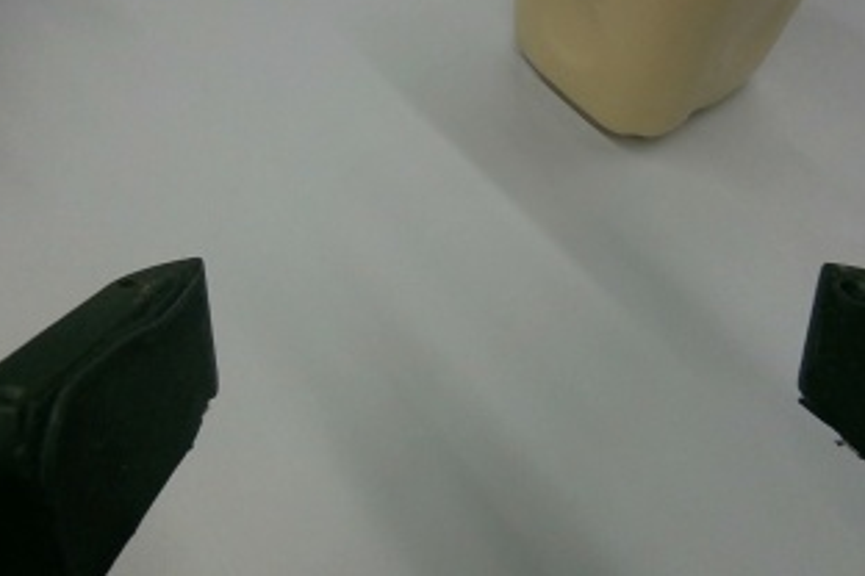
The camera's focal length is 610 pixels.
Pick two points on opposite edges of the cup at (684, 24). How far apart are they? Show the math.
True size ≈ 9.6 cm
Opposite edges: (517, 24), (785, 24)
Apparent size = 785 − 517 = 268 px
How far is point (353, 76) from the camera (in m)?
0.255
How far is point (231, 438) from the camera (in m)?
0.182
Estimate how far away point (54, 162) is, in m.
0.234
